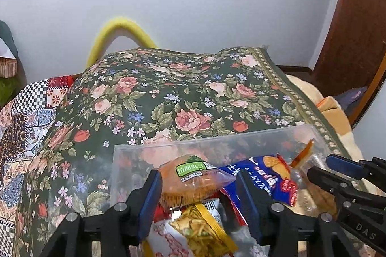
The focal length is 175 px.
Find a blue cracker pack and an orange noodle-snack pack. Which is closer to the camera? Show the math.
Blue cracker pack: at (270, 176), depth ≈ 17.3 cm
Orange noodle-snack pack: at (194, 184), depth ≈ 15.1 cm
Depths: 15.1 < 17.3
Closer: orange noodle-snack pack
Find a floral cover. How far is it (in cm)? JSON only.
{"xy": [171, 93], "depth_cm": 30.5}
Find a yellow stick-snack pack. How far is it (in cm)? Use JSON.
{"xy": [199, 235], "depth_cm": 13.3}
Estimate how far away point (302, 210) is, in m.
0.16
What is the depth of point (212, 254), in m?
0.12
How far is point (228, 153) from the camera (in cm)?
20.5
